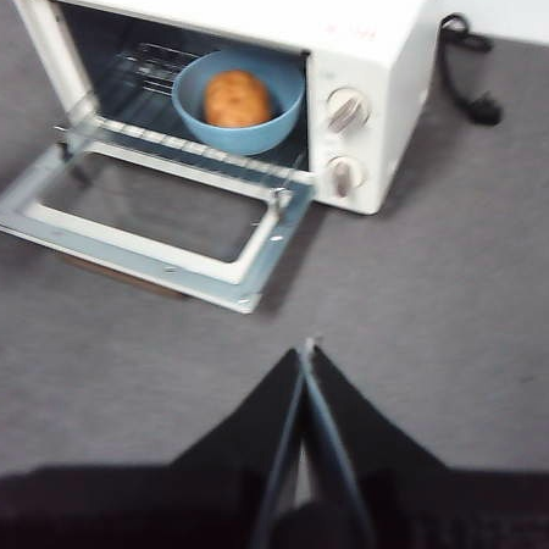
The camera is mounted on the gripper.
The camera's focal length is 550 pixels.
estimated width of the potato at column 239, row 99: 6 cm
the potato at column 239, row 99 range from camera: 49 cm
